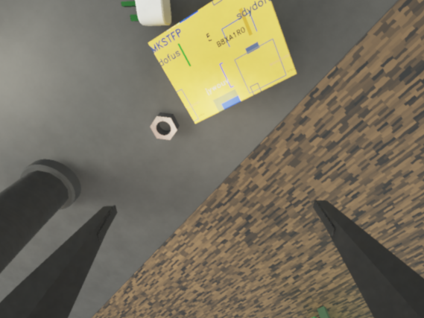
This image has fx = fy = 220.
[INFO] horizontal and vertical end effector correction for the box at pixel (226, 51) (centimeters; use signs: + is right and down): [+1.3, -7.7]
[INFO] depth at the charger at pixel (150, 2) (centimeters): 21.6
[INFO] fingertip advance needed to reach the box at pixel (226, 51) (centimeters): 13.4
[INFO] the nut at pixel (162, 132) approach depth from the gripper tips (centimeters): 19.2
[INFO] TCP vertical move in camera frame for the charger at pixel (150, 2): up
